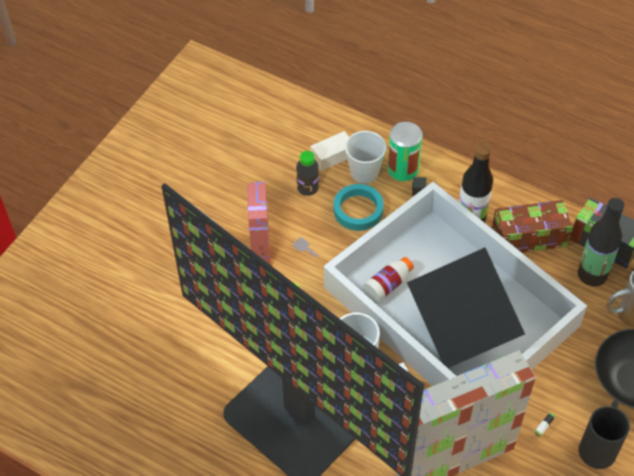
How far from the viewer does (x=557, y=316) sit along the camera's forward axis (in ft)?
7.402

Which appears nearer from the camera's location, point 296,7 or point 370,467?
point 370,467

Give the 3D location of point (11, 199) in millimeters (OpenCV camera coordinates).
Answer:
(-839, -105, 3211)

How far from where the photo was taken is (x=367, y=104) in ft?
11.149

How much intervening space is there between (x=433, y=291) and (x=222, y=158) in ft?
1.972

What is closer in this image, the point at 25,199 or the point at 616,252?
the point at 616,252

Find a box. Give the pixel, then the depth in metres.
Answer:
[473, 416], 1.896 metres

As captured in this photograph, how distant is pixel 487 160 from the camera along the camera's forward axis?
221.6 cm

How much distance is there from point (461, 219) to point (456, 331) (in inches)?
11.27

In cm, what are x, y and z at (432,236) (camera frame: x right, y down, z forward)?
(23.3, -0.3, 236.7)

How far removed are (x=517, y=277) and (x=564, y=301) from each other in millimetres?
117

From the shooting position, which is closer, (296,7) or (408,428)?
(408,428)

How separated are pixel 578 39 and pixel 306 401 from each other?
75.42 inches

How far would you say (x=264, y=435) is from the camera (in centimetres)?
211.0

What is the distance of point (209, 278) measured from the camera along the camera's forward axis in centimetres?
196.0

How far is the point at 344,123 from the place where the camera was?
2544mm

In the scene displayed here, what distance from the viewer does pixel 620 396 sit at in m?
2.150

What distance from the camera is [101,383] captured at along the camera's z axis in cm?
218.5
